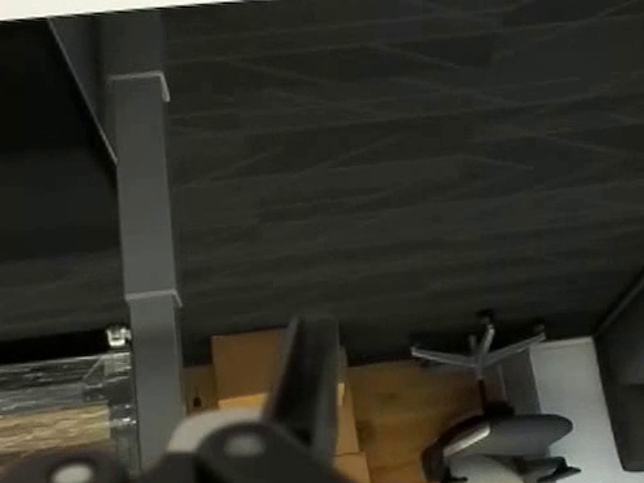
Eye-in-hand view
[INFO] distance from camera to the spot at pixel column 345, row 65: 238 centimetres
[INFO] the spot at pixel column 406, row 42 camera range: 231 centimetres
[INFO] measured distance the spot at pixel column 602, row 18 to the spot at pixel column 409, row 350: 278 centimetres
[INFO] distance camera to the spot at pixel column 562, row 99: 266 centimetres
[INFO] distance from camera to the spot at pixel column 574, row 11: 226 centimetres
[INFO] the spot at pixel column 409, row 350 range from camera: 484 centimetres
